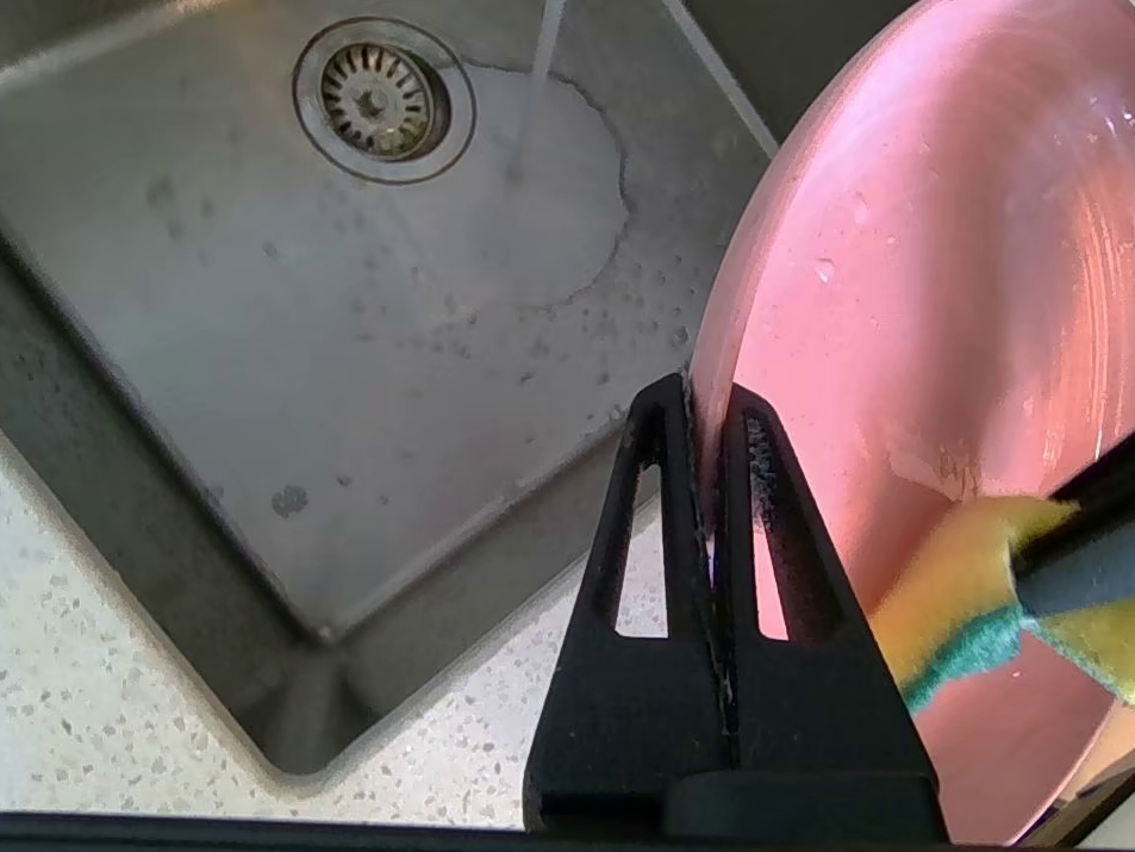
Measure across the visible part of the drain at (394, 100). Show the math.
Real size ≈ 11.8 cm
Edges: (294, 100), (473, 100)
Size in the image = 473 - 294 = 179 px
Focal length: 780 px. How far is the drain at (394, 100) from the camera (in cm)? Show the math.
Distance from the camera = focal length · real size / size in the image = 780 · 11.8 / 179 = 51.4 cm
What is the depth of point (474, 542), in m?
0.491
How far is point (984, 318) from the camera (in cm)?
20.9
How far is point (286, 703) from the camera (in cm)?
33.7
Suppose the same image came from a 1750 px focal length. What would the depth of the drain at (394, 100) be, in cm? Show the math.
Distance from the camera = focal length · real size / size in the image = 1750 · 11.8 / 179 = 115.4 cm
